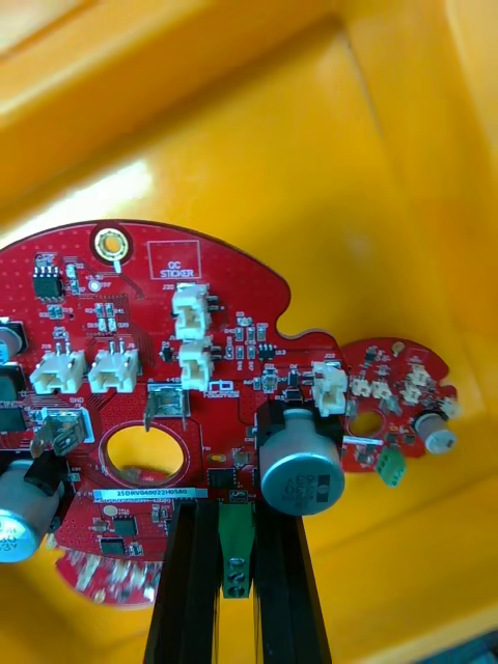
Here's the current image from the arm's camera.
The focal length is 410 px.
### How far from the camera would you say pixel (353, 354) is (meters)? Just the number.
0.208

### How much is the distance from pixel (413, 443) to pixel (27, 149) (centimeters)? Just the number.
23.5

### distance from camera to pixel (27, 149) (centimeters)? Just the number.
14.7

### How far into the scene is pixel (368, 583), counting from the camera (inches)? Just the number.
9.2

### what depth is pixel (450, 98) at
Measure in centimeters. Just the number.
13.9

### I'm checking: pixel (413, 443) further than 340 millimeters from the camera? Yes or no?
no

